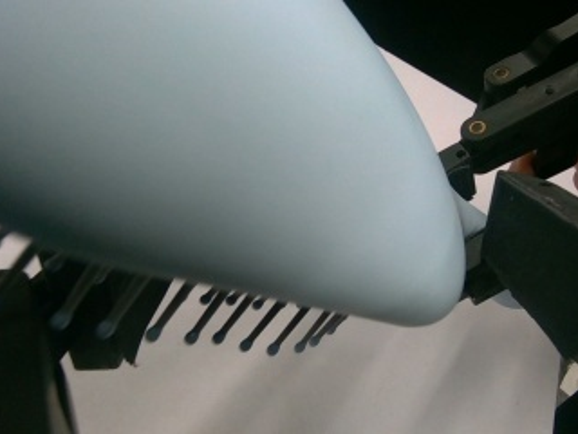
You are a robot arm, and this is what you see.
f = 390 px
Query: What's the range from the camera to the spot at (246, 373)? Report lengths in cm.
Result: About 16.3 centimetres
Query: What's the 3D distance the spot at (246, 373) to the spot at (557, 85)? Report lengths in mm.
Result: About 153 millimetres
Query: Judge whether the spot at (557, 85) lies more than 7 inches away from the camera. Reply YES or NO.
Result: NO
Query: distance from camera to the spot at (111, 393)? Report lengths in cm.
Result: About 14.5 centimetres
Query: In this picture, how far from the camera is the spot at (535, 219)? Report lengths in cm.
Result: About 7.1 centimetres
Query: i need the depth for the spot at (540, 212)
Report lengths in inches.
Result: About 2.7 inches
